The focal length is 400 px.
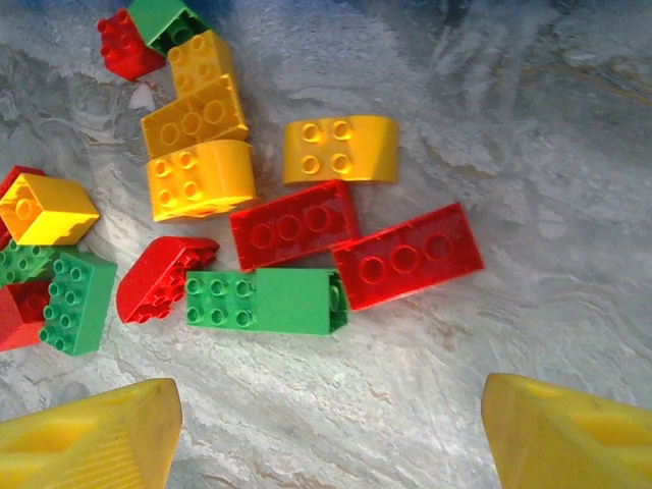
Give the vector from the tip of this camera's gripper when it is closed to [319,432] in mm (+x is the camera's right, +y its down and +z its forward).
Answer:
(-6, 69, 127)

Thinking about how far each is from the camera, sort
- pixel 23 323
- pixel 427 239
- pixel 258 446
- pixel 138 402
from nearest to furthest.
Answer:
pixel 138 402 < pixel 427 239 < pixel 258 446 < pixel 23 323

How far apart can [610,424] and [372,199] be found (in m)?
0.153

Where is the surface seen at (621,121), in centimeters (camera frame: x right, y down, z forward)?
(12.9, -5.4, 17.3)

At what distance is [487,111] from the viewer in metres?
0.191

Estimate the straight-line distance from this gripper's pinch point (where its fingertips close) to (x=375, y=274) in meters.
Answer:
0.101

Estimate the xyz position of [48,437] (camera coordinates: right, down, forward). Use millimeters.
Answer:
(-50, 35, 71)

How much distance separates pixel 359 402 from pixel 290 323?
0.062m

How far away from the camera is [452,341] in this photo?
19.6 cm

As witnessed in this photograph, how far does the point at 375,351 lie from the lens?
0.210 meters

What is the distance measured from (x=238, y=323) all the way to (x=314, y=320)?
4.7cm

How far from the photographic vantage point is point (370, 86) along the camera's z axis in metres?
0.211

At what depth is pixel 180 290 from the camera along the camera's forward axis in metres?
0.242

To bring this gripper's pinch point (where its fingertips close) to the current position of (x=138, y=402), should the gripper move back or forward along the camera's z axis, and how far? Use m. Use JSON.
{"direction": "back", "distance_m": 0.017}

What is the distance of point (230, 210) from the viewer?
230 mm

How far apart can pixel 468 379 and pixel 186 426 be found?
0.573 ft

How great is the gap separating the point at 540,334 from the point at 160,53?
25.8 centimetres

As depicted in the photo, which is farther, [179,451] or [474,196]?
[179,451]

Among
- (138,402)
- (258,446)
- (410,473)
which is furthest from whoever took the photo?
(258,446)

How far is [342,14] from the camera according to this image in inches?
8.53

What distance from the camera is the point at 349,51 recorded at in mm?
215

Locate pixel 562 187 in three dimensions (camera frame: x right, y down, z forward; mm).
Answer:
(108, -26, 180)

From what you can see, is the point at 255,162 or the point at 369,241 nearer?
the point at 369,241

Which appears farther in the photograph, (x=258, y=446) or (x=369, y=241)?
(x=258, y=446)

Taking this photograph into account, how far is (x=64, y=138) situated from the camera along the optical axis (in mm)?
288

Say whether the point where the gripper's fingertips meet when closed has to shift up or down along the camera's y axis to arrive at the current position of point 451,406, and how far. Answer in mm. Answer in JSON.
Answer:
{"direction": "down", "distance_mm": 45}

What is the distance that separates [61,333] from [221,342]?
114 millimetres
